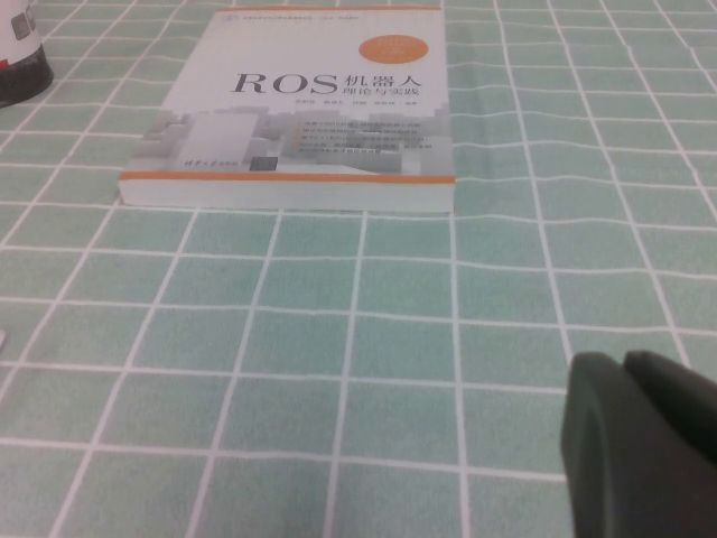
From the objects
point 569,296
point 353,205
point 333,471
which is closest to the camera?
point 333,471

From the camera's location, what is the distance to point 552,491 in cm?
24.8

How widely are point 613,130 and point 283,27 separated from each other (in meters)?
0.263

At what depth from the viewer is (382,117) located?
42.9cm

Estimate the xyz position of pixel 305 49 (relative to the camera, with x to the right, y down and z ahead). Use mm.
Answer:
(-33, -170, 507)

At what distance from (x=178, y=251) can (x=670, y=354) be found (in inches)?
9.57

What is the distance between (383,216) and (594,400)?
11.16 inches

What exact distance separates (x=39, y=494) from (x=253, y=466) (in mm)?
79

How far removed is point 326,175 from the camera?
379 mm

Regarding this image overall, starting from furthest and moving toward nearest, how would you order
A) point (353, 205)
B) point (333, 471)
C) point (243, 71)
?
point (243, 71)
point (353, 205)
point (333, 471)

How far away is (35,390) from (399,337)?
15.8 centimetres

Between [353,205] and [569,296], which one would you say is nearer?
[569,296]

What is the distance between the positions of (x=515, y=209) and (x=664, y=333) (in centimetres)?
10.9

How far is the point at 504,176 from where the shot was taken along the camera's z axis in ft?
1.331

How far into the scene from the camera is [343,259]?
351 millimetres

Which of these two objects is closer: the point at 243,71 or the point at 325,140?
the point at 325,140

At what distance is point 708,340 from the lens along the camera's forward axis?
0.992 feet

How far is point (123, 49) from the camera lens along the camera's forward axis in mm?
563

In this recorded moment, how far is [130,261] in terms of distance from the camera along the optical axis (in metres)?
0.354

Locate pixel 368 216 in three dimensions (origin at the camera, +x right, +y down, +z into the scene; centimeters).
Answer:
(1.0, -3.4, 38.0)

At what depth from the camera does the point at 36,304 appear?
332 mm

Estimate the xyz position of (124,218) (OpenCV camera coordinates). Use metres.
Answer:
(-0.127, -0.033, 0.384)

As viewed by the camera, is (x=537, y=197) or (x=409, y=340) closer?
(x=409, y=340)
